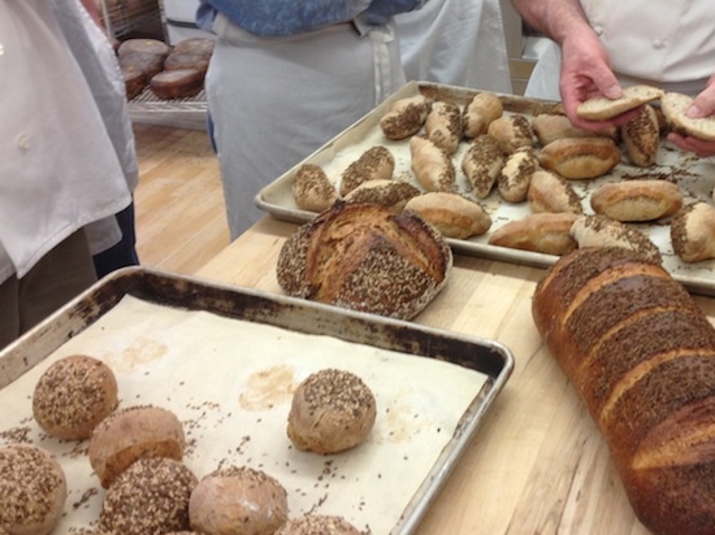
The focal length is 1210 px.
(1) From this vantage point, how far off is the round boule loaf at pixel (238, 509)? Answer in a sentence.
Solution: In this image, the depth of the round boule loaf at pixel (238, 509) is roughly 38.4 in.
